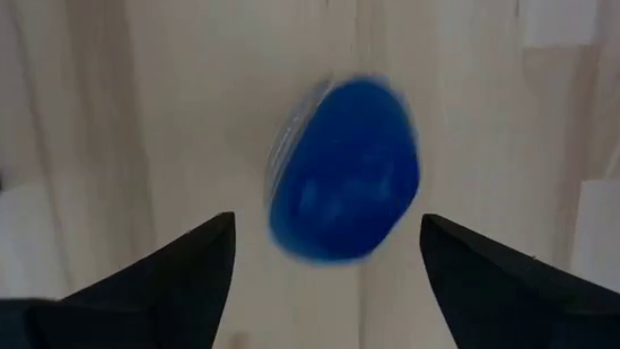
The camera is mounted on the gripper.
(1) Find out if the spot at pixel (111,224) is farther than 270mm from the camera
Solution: no
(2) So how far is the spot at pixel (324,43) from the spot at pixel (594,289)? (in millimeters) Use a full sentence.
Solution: The estimated distance from the spot at pixel (594,289) to the spot at pixel (324,43) is 152mm.
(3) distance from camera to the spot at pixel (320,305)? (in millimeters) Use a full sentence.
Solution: The spot at pixel (320,305) lies at roughly 218mm from the camera.
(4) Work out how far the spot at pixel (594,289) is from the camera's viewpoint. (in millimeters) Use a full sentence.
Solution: The camera is separated from the spot at pixel (594,289) by 65mm.
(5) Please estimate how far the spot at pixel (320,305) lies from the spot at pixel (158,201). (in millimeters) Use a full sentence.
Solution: Between the spot at pixel (320,305) and the spot at pixel (158,201), the distance is 110mm.
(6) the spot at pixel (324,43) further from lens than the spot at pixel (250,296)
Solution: no
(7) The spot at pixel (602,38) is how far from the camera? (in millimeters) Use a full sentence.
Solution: The spot at pixel (602,38) appears at a camera distance of 202mm.
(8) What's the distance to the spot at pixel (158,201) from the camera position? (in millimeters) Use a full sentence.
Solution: The z-distance from the camera to the spot at pixel (158,201) is 190mm.
